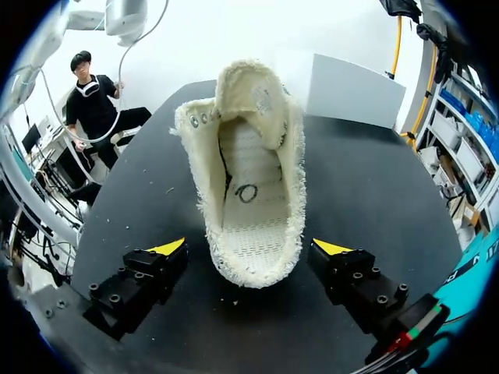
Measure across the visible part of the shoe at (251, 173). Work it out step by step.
Physical size ≈ 8.0 cm
Opposite edges: (197, 192), (303, 157)
Size in pixels = √((303 − 197)² + (192 − 157)²) = 112 px
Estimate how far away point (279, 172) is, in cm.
18.9
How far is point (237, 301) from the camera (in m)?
0.112
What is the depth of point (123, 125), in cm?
101.5
